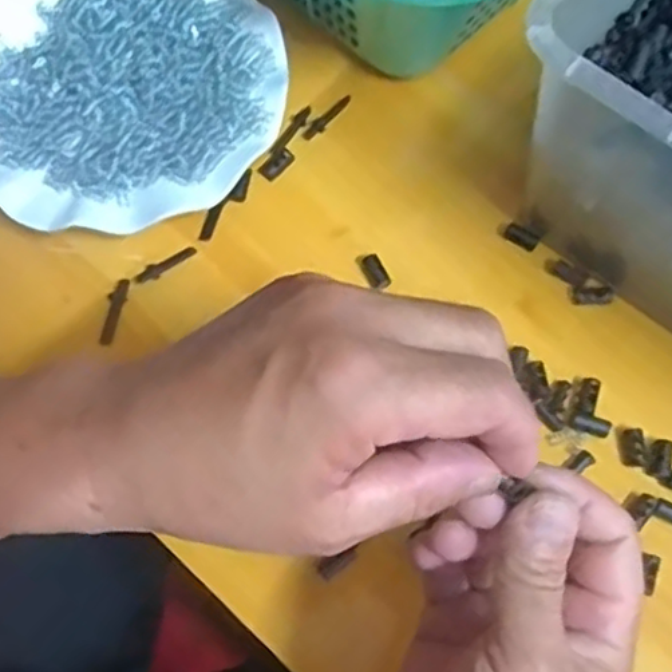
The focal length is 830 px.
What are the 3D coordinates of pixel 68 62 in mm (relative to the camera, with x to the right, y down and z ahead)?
(-147, -150, 458)

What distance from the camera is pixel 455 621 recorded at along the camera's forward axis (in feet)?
1.02

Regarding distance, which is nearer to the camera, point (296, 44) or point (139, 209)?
point (139, 209)

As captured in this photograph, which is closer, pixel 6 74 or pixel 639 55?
pixel 639 55

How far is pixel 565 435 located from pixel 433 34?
0.736ft

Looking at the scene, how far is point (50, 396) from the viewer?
0.812 feet

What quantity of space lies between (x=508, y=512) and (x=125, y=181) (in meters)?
0.27

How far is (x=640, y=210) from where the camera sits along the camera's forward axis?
17.00 inches

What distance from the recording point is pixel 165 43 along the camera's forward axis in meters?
0.47

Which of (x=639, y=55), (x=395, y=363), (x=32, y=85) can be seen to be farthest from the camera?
(x=32, y=85)

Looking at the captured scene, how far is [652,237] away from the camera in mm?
431

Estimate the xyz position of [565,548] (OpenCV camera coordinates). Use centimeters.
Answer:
(7.5, 7.0, 27.1)

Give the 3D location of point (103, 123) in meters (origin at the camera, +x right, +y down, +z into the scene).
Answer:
(-0.127, -0.115, 0.452)

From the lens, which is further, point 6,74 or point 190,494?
point 6,74

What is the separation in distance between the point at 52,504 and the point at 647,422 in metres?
0.29

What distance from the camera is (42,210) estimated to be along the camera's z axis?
0.42m

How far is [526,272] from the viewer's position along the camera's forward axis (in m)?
0.45

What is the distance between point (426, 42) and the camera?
0.46 m

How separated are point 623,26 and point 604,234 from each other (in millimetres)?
100

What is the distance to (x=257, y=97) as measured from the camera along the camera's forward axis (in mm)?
452

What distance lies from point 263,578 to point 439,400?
0.19 metres

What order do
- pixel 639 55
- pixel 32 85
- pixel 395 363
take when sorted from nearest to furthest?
1. pixel 395 363
2. pixel 639 55
3. pixel 32 85

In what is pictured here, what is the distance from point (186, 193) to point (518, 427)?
25.5cm
